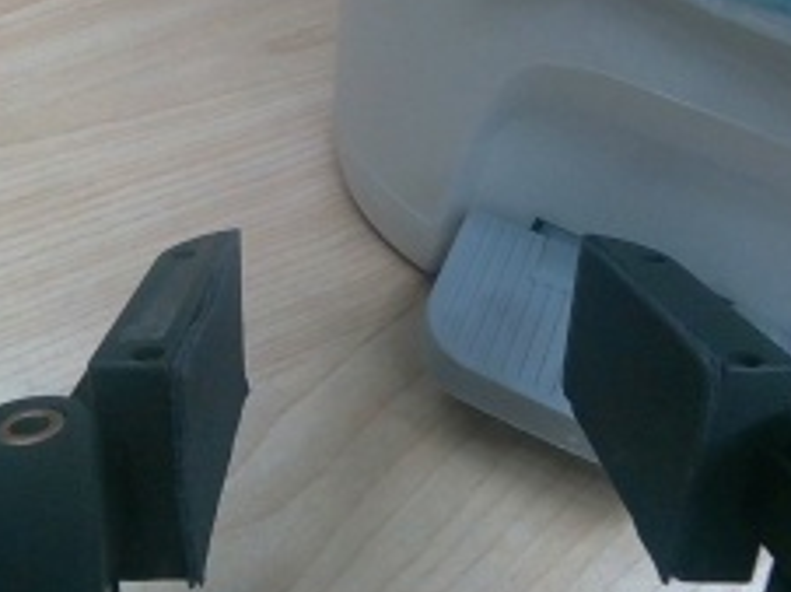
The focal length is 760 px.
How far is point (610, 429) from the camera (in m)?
0.09
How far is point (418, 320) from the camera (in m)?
0.17
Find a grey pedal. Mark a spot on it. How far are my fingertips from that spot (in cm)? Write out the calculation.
Where the fingertips would meet: pixel (407, 283), depth ≈ 11.2 cm
Grey pedal: pixel (505, 324), depth ≈ 14.1 cm
Ahead = object depth - fingertip depth = 14.1 - 11.2 = 2.9 cm
Right of the fingertips ≈ 2.1 cm
Down from the fingertips ≈ 0.8 cm
Distance = √(ahead² + right² + down²) = √(2.9² + 2.1² + 0.8²) = 3.7 cm
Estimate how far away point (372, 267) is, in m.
0.18
